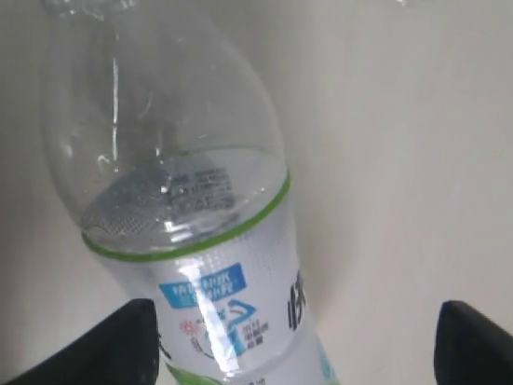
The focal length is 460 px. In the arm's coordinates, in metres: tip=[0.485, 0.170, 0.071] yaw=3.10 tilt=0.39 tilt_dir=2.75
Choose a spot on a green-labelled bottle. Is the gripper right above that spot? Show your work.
Green-labelled bottle: pixel (223, 280)
Going straight down, the gripper lands at: (269, 275)
Offset right in the image ≈ -0.015 m
Offset up in the image ≈ 0.004 m
Image right, in the arm's axes = (cos(yaw), sin(yaw)) = (cos(3.10), sin(3.10)) = (-0.999, 0.042)
Image up, in the arm's axes = (-sin(yaw), cos(yaw)) = (-0.042, -0.999)
Move = offset right × image right + offset up × image up = -0.015 × (-0.999, 0.042) + 0.004 × (-0.042, -0.999) = (0.015, -0.005) m
Target = tip + move = (0.485, 0.170) + (0.015, -0.005) = (0.500, 0.165) m
Length of the move = √(0.015² + (-0.005)²) = 0.016 m
Lined up (within 0.02 m)? 0.016 < 0.02, so yes
